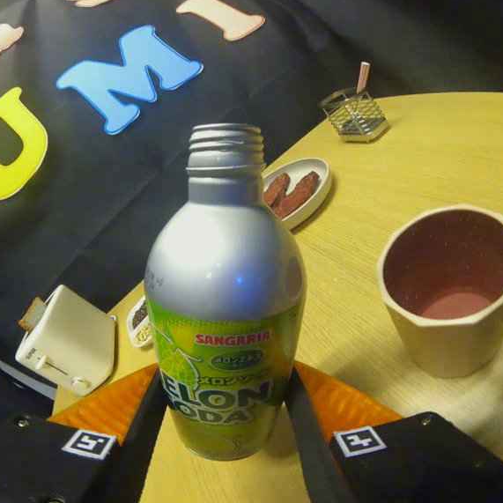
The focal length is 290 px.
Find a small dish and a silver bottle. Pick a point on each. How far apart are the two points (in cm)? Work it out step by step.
Small dish: pixel (138, 321), depth ≈ 45.5 cm
Silver bottle: pixel (224, 295), depth ≈ 8.4 cm
Gap in the image plane ≈ 18.8 cm
Depth gap = 45.5 - 8.4 = 37.1 cm
Straight-line distance = sqrt(gap in the image plane^2 + depth gap^2) = sqrt(18.8^2 + 37.1^2) = 41.6 cm
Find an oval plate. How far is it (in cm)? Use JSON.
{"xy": [298, 188], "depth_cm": 45.7}
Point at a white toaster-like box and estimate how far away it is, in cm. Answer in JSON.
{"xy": [70, 340], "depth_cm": 36.9}
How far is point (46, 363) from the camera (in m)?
0.34
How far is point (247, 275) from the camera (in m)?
0.09
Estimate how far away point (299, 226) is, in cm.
39.6
